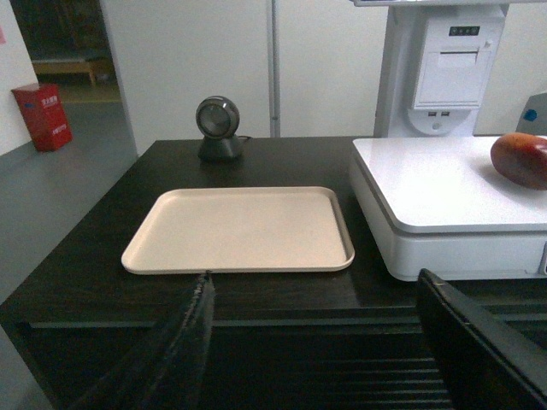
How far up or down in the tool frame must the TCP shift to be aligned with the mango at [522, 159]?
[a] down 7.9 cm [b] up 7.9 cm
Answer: a
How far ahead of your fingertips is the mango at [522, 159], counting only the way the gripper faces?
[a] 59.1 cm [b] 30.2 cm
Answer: b
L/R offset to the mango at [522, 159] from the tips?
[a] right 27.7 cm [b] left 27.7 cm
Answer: a
